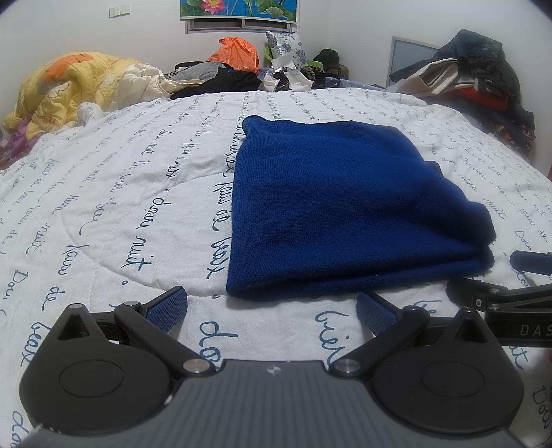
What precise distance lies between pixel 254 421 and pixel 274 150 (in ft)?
0.78

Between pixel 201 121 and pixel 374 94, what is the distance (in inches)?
24.58

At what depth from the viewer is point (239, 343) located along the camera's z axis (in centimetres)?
12.7

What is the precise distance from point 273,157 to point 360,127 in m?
0.16

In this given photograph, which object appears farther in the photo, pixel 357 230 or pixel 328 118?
pixel 328 118

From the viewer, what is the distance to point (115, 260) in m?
0.17

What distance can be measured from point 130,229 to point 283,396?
196 mm

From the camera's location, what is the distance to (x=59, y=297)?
5.21 inches

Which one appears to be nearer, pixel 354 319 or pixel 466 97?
pixel 354 319

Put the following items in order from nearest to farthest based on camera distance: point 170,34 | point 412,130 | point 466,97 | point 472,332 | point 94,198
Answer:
point 472,332 < point 94,198 < point 412,130 < point 466,97 < point 170,34

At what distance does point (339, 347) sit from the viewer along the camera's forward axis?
126mm

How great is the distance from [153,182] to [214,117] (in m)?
0.26

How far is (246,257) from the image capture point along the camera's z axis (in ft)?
0.50

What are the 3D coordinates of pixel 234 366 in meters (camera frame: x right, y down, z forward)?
(-0.010, 0.036, 0.061)

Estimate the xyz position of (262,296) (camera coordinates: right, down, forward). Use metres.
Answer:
(-0.006, 0.039, 0.148)

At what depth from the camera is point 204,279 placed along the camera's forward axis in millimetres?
159

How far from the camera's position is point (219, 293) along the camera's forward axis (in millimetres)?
153

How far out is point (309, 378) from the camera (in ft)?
0.18

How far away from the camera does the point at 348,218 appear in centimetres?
17.8

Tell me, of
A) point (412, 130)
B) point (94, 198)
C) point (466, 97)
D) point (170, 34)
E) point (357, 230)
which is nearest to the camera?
point (357, 230)

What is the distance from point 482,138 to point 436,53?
1.39m

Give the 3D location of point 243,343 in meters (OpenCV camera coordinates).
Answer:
(-0.015, 0.060, 0.127)
